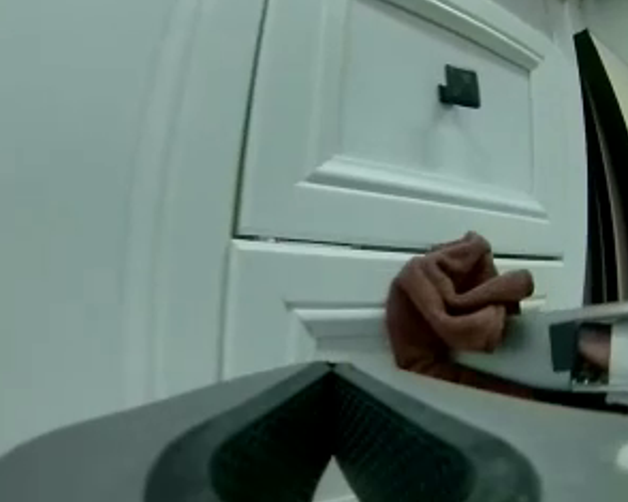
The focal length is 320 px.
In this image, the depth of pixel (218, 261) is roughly 161 mm.
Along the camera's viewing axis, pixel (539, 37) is 233 mm out.
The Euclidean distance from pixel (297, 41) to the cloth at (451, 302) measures 166 mm.
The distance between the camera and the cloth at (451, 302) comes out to 147 mm.
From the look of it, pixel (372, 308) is 189 mm from the camera.
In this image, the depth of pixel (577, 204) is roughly 267 mm.
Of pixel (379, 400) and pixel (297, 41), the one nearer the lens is pixel (379, 400).
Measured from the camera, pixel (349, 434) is 103 mm away.
